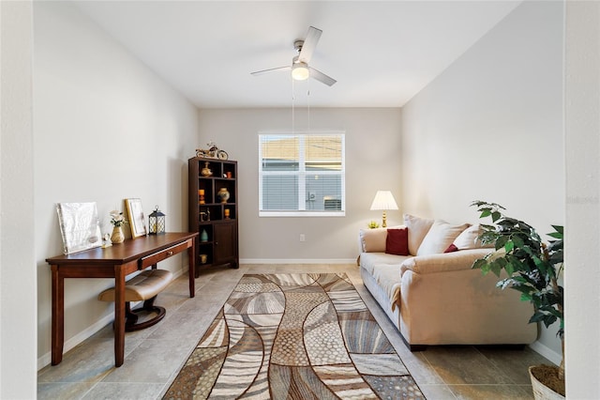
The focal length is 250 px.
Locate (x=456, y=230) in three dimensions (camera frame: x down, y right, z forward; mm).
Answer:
(292, 1498, 2369)

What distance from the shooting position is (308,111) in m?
4.30

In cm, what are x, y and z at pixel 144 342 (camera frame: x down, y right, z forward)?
(114, -125, 198)

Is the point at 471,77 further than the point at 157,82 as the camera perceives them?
No

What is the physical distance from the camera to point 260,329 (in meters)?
2.17

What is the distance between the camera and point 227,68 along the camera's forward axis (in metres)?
2.96

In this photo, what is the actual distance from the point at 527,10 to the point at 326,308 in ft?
10.0

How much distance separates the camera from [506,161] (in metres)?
2.13

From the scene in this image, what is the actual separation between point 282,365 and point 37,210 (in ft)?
6.43

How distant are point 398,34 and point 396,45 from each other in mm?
187

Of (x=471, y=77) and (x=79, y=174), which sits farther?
(x=471, y=77)

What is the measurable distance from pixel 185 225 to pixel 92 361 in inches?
87.9

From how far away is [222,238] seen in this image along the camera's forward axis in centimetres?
392

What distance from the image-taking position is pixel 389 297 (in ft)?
6.88

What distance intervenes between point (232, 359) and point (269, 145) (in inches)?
135

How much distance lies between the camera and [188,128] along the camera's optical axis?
3.98 metres

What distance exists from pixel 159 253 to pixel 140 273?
50 centimetres

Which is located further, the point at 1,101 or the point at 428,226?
the point at 428,226

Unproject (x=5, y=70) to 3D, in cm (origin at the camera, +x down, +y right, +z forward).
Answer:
(-27, -61, 51)

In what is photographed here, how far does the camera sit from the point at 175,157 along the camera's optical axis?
11.8 feet

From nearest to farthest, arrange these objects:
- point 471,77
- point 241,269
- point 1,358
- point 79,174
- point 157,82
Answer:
point 1,358
point 79,174
point 471,77
point 157,82
point 241,269

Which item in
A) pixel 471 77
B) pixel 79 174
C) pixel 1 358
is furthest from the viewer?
pixel 471 77

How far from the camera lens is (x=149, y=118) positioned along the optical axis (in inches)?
116
